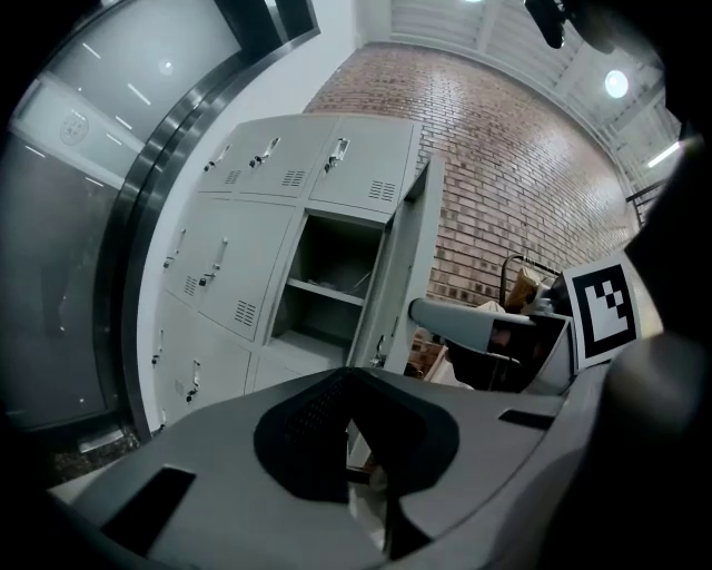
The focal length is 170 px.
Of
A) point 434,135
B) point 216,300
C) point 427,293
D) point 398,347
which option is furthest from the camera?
point 434,135

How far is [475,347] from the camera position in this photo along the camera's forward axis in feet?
0.333

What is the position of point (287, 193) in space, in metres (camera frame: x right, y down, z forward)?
(-0.216, -0.287, 0.475)

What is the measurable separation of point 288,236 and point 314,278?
269mm

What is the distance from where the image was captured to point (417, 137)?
18.58 inches

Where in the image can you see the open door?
(406, 266)

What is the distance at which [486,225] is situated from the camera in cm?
83.7

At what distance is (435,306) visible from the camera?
131 mm

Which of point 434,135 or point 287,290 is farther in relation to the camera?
point 434,135

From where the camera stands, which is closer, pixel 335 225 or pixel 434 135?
pixel 335 225

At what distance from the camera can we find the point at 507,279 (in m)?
0.787

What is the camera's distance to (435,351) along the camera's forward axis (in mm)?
785

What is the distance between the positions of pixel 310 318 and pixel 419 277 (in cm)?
66.9

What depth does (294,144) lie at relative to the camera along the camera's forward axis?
505 mm

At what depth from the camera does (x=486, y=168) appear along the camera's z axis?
885 mm

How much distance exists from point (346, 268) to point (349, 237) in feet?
0.524

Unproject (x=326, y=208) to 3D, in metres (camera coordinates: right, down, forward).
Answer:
(-0.083, -0.215, 0.456)
